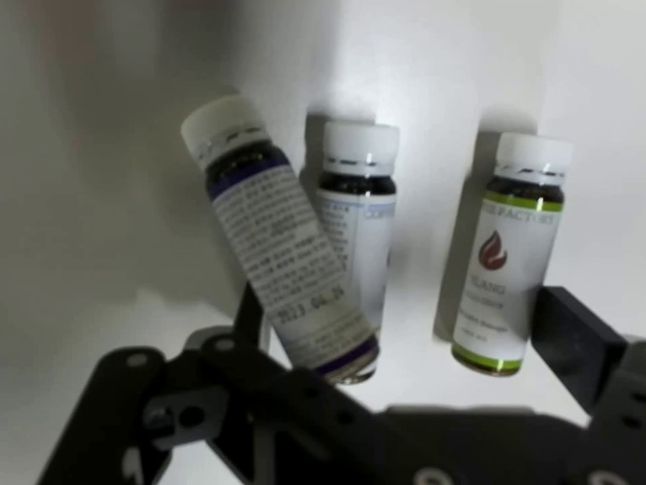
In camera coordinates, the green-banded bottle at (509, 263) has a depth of 16.0 cm.
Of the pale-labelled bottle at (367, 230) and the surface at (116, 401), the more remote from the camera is the pale-labelled bottle at (367, 230).
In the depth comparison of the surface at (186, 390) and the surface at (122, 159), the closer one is the surface at (186, 390).
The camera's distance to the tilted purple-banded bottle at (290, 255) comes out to 12.7 cm.
